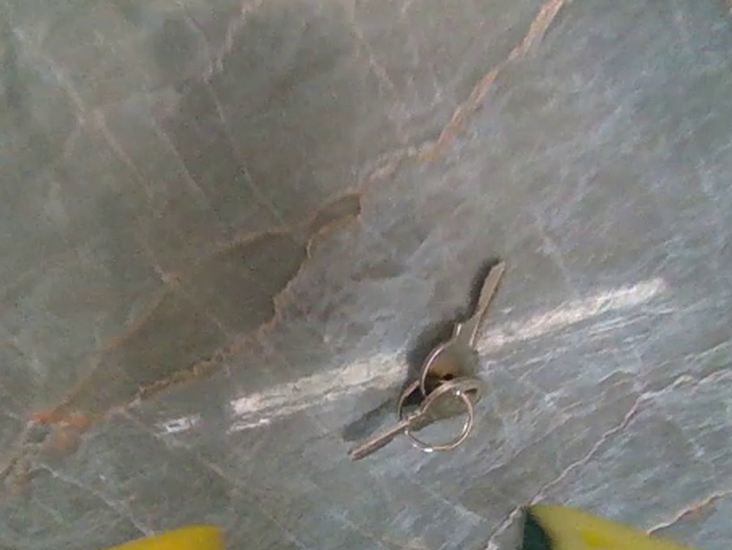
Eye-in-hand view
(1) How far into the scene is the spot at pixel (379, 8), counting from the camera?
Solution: Approximately 10.7 cm.
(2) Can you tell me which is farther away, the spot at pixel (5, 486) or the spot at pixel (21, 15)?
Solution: Looks like the spot at pixel (5, 486).
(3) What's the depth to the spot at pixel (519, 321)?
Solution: About 12.9 cm.
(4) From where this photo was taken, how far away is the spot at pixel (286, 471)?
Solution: Maybe 13.0 cm.
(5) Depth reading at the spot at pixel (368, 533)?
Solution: The camera is 13.8 cm from the spot at pixel (368, 533).
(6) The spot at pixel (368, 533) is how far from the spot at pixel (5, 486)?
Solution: It's about 7.4 cm.
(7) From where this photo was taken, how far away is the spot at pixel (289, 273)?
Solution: 11.8 cm, roughly.
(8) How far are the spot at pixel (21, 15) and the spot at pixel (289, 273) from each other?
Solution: It's about 5.9 cm.
